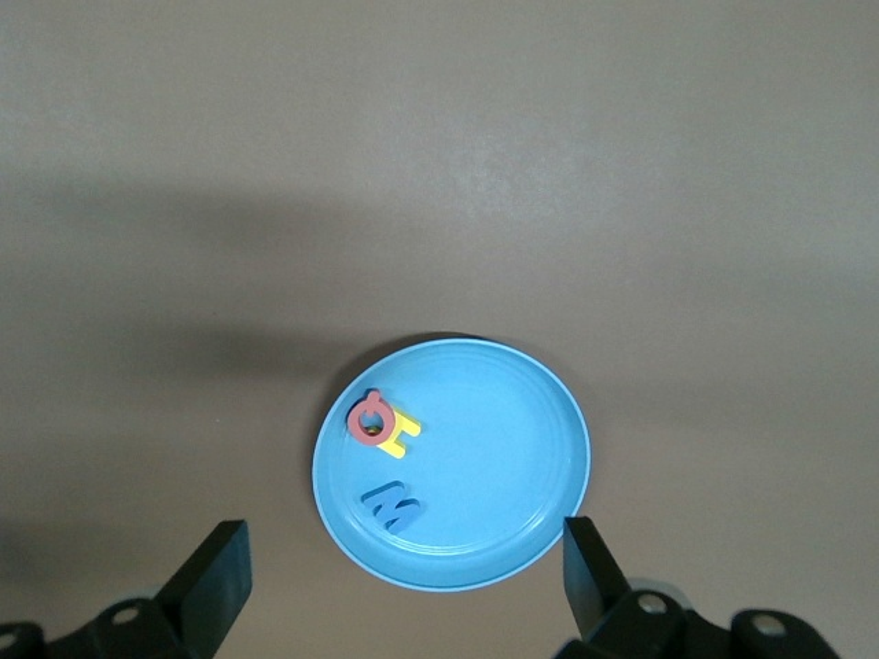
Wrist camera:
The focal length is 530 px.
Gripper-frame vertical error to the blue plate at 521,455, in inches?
Down: 2.4 inches
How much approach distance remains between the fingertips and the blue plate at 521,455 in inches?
9.0 inches
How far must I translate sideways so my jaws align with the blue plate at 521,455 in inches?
Right: 2.8 inches
